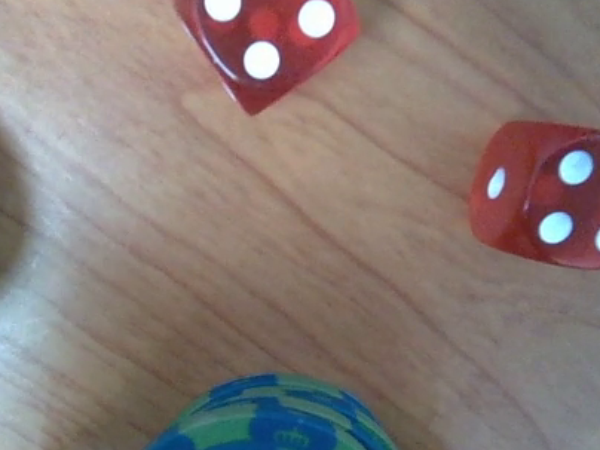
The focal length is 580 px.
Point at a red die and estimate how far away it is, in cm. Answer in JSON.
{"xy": [566, 196], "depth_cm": 6.5}
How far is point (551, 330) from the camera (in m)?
0.087
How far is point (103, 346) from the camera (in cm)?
8.8
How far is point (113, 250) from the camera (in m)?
0.083
